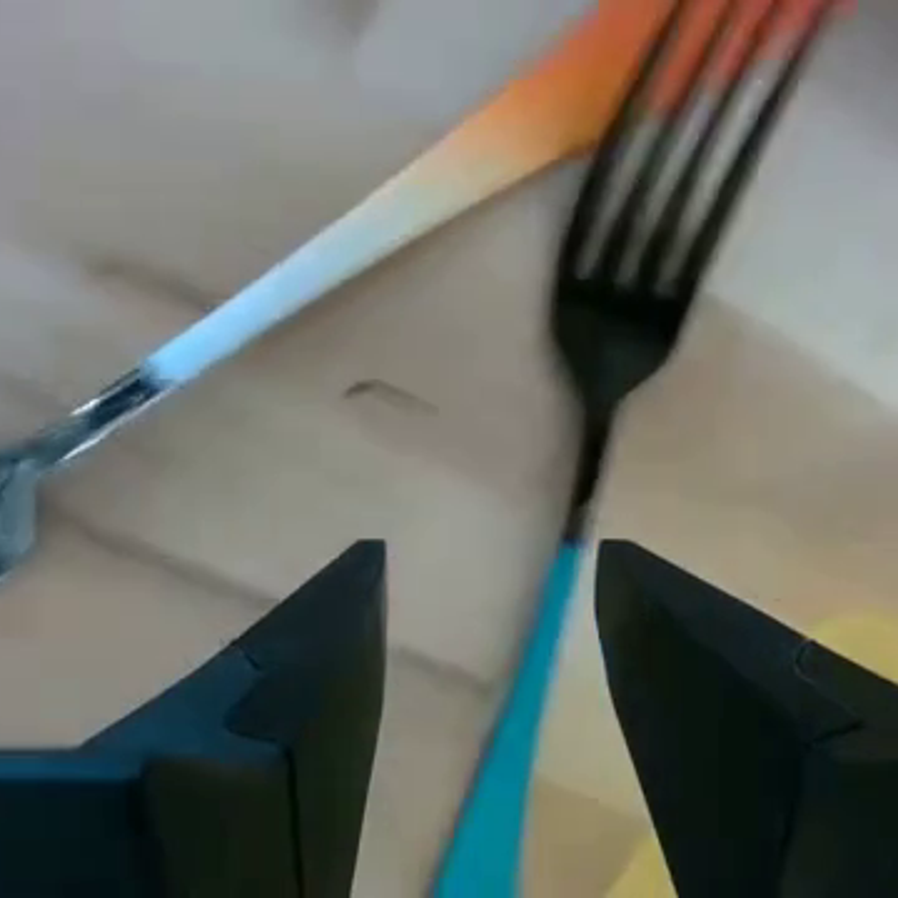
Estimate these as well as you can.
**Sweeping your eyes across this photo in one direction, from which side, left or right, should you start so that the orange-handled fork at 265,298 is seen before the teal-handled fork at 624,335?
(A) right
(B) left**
B

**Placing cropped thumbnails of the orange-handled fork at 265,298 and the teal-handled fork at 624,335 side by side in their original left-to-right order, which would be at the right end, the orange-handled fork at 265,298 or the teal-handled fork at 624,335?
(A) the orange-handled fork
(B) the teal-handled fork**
B

